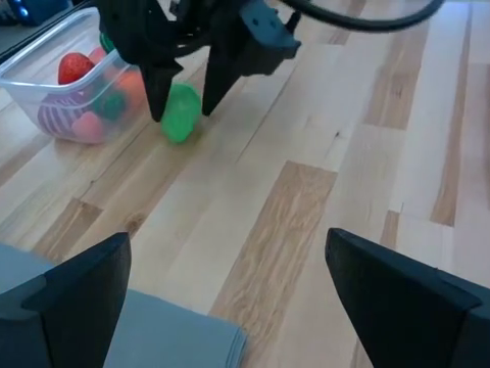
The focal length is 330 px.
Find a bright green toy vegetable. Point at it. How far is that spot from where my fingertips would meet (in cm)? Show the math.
Where the fingertips would meet: pixel (226, 245), depth ≈ 11.0 cm
Bright green toy vegetable: pixel (181, 110), depth ≈ 33.8 cm
Forward = object depth - fingertip depth = 33.8 - 11.0 = 22.8 cm
Right of the fingertips ≈ -2.5 cm
Down from the fingertips ≈ -9.7 cm
Straight-line distance = √(forward² + right² + down²) = √(22.8² + (-2.5)² + (-9.7)²) = 24.9 cm
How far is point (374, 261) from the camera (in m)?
0.081
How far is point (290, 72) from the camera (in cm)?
41.2
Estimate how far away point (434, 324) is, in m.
0.064
